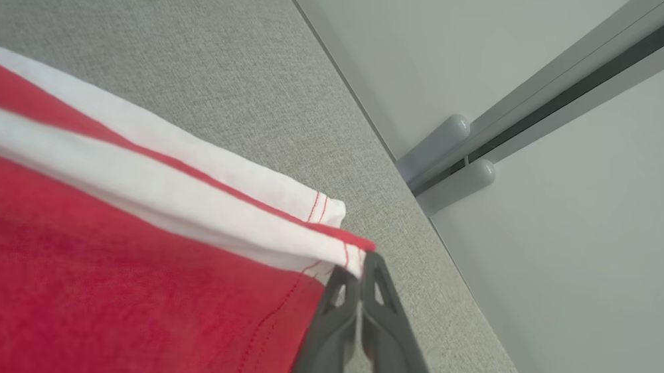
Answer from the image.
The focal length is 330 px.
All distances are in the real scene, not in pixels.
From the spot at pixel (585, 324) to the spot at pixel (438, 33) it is 447 mm.
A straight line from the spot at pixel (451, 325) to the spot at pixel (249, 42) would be 217 mm long.
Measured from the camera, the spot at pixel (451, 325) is 197 mm away.
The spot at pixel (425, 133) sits 537 mm from the camera.
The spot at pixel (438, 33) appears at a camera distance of 465 mm.
